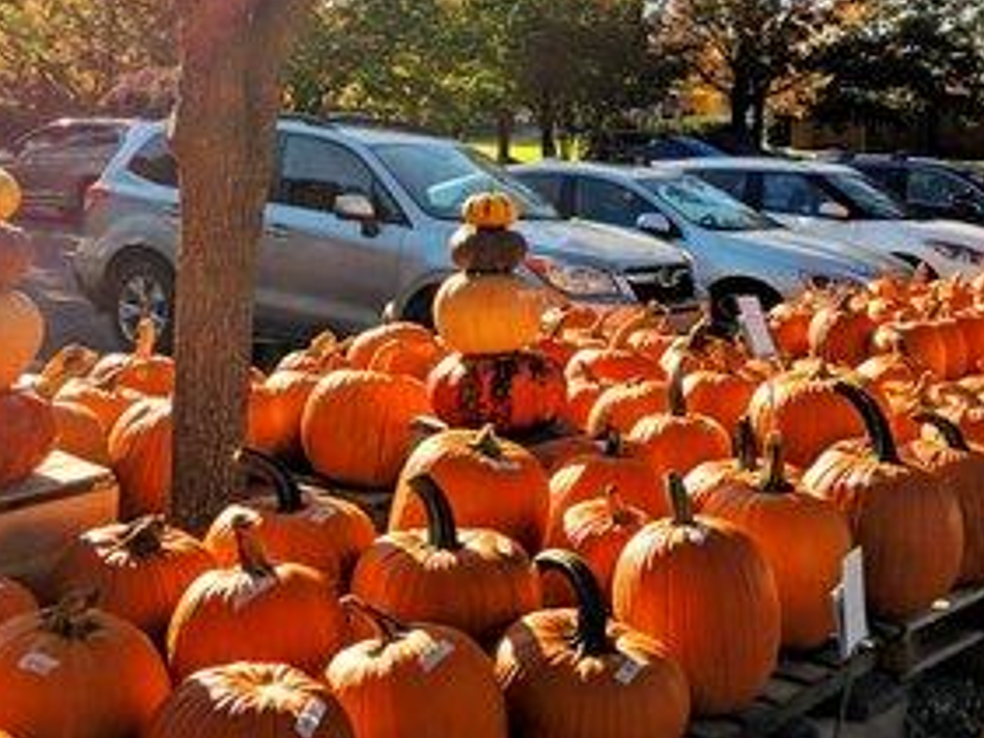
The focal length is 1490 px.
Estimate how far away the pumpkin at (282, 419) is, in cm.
480.1
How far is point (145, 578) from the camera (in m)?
3.123
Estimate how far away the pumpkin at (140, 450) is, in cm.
420.7
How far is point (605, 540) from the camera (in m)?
3.629
